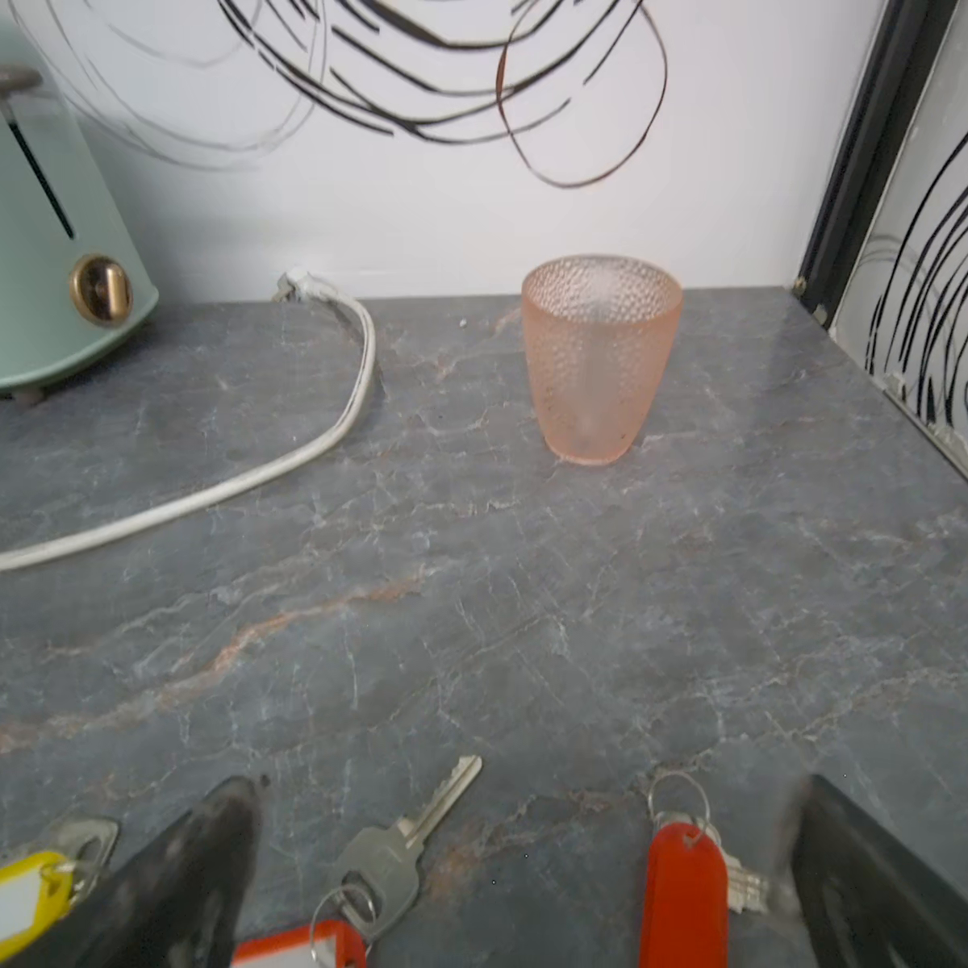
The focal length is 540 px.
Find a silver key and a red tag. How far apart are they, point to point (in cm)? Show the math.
Silver key: at (389, 861), depth ≈ 15.8 cm
Red tag: at (684, 890), depth ≈ 15.1 cm
Gap in the image plane ≈ 8.4 cm
Depth gap = 15.8 − 15.1 = 0.7 cm
Straight-line distance = √(gap in the image plane² + depth gap²) = √(8.4² + 0.7²) = 8.4 cm
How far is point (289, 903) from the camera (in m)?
0.153
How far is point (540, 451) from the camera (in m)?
0.294
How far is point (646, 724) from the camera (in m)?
0.189
